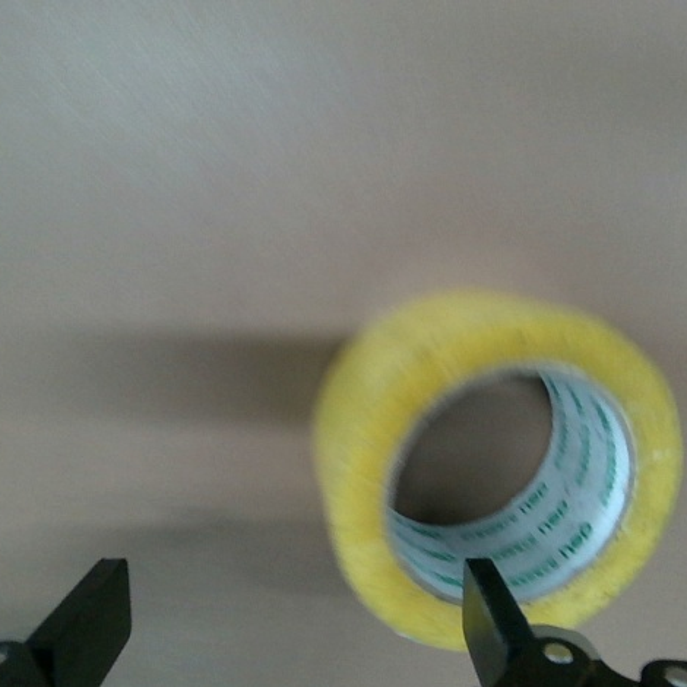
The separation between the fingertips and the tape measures 9.6 cm.
